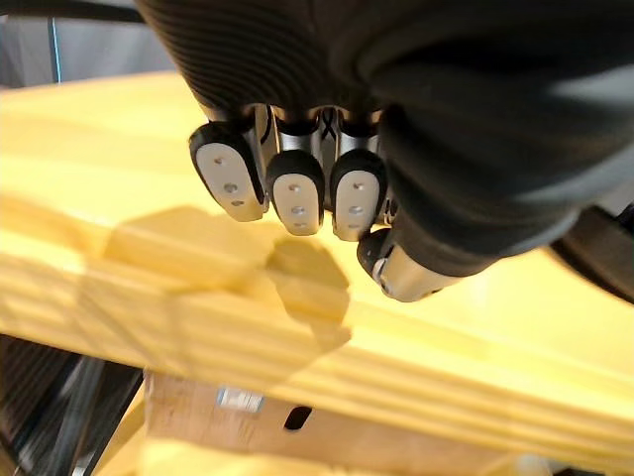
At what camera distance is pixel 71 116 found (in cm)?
16.7

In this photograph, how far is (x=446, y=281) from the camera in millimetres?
79

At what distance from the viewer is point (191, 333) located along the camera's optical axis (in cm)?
12.3

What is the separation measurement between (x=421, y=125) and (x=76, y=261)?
0.400ft

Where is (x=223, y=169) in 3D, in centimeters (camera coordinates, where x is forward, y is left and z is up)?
(9.1, 3.1, 2.3)

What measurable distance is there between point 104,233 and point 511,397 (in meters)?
0.195

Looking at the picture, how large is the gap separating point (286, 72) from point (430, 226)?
44mm

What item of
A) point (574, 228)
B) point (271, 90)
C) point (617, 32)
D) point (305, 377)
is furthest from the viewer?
point (574, 228)

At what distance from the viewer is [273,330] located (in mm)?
121

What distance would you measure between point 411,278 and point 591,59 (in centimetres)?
6.0

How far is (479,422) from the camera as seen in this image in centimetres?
15.7

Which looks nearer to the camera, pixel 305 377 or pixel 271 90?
pixel 271 90

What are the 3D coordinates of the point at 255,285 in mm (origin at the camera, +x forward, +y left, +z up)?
(125, 29, -17)

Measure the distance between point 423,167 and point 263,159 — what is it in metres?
0.063

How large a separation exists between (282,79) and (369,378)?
0.410ft

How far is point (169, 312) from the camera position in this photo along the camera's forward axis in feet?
0.383

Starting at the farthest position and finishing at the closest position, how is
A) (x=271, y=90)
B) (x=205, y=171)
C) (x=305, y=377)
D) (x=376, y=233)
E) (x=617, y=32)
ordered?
(x=305, y=377) > (x=376, y=233) > (x=205, y=171) > (x=271, y=90) > (x=617, y=32)

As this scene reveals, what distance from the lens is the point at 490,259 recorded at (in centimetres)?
6.2

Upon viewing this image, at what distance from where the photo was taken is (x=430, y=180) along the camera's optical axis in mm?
56

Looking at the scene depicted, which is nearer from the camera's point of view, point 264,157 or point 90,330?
point 264,157

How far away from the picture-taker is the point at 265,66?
0.203 feet

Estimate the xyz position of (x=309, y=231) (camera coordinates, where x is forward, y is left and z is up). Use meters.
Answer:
(0.119, 0.006, 0.006)

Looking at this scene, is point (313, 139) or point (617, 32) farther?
point (313, 139)
